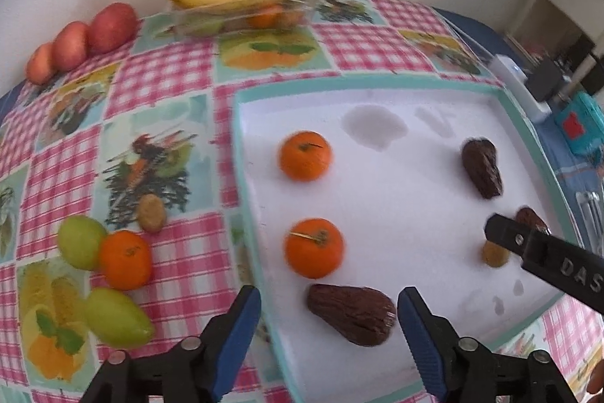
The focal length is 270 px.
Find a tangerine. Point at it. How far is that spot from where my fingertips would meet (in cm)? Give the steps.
Where the fingertips would meet: at (325, 289), depth: about 13.1 cm
Tangerine: at (313, 241), depth: about 14.8 cm
Ahead = object depth - fingertip depth = 14.8 - 13.1 = 1.7 cm
Right of the fingertips: about -0.7 cm
Down from the fingertips: about -2.2 cm
Straight-line distance = sqrt(ahead^2 + right^2 + down^2) = sqrt(1.7^2 + (-0.7)^2 + (-2.2)^2) = 2.9 cm
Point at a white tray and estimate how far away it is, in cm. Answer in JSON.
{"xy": [406, 207], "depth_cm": 20.0}
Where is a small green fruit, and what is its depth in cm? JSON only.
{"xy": [115, 319], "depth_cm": 11.5}
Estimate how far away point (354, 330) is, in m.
0.139
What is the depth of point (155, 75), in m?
0.217
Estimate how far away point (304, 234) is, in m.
0.147
